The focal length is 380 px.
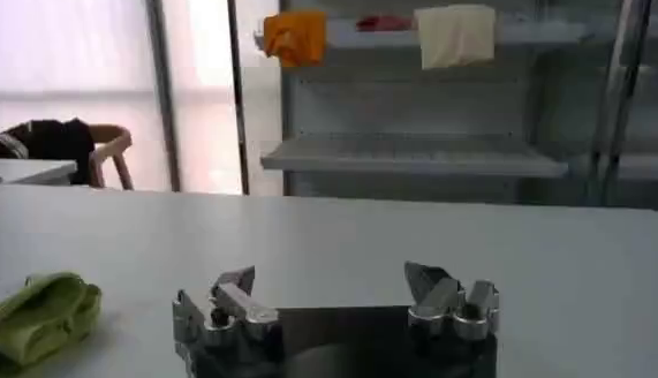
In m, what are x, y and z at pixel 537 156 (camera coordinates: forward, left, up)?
(1.175, -0.640, 0.100)

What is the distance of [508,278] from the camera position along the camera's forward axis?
39.5cm

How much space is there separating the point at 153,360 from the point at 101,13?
2.059 meters

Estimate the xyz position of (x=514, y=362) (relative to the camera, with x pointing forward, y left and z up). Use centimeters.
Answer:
(28.1, -13.7, -12.8)

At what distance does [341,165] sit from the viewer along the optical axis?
1.173 m

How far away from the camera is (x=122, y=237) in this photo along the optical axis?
0.507 meters

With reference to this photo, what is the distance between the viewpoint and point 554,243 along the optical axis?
0.467 meters

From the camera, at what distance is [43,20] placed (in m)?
1.891

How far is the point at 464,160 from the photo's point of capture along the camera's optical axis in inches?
44.66

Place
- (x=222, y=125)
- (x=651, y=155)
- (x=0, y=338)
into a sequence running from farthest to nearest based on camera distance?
(x=222, y=125), (x=651, y=155), (x=0, y=338)

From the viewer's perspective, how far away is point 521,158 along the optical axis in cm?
114.9

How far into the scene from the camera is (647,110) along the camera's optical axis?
1.286m

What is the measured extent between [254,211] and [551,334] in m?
0.422

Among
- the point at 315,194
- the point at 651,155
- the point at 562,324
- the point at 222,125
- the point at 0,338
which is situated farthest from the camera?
the point at 222,125

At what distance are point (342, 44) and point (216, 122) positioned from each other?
961 mm

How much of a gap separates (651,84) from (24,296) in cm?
167.9

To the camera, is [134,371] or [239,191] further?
[239,191]

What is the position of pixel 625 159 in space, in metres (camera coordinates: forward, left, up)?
(1.080, -0.837, 0.083)

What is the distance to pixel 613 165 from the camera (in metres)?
0.962

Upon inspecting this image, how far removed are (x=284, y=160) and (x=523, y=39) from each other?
754 millimetres

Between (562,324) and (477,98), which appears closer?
(562,324)

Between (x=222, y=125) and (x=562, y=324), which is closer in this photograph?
(x=562, y=324)

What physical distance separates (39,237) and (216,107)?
1405 millimetres
